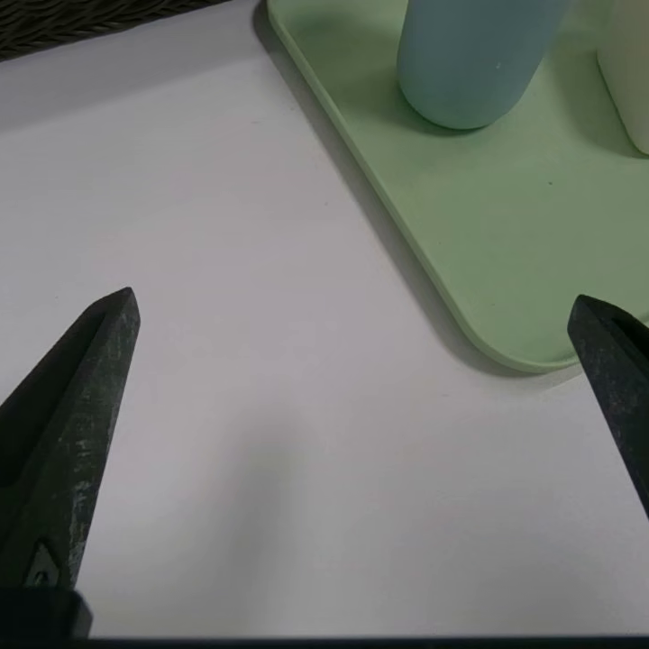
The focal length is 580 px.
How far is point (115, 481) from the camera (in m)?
0.215
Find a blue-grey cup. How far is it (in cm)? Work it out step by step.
Location: (473, 41)
Endpoints: (397, 64), (538, 64)
Apparent size = 538 - 397 = 141 px
Physical size ≈ 6.6 cm
Distance = focal length * physical size / apparent size = 580 * 6.6 / 141 = 27.1 cm
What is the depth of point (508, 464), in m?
0.227
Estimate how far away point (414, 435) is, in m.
0.230
